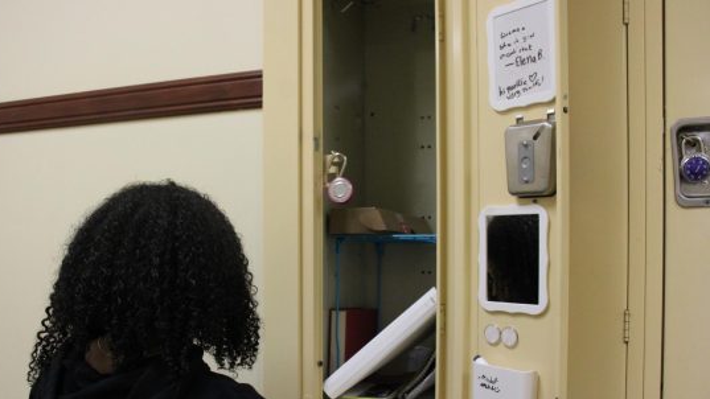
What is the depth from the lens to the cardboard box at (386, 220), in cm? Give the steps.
Opposite edges: (327, 221), (427, 221)
Physical size across the view ~ 22.7 cm
Size in pixels = 427 - 327 = 100 px
Focal length ~ 560 px
Distance from the camera = focal length * physical size / size in pixels = 560 * 22.7 / 100 = 127.1 cm
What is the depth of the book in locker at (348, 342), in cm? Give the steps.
Opposite edges: (330, 309), (330, 374)
Physical size across the view ~ 15.8 cm
Size in pixels = 374 - 309 = 65 px
Distance from the camera = focal length * physical size / size in pixels = 560 * 15.8 / 65 = 136.1 cm
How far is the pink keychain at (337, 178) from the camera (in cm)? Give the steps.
Opposite edges: (331, 150), (342, 203)
Physical size across the view ~ 12.1 cm
Size in pixels = sqrt((342 - 331)**2 + (203 - 150)**2) = 54 px
Distance from the camera = focal length * physical size / size in pixels = 560 * 12.1 / 54 = 125.5 cm
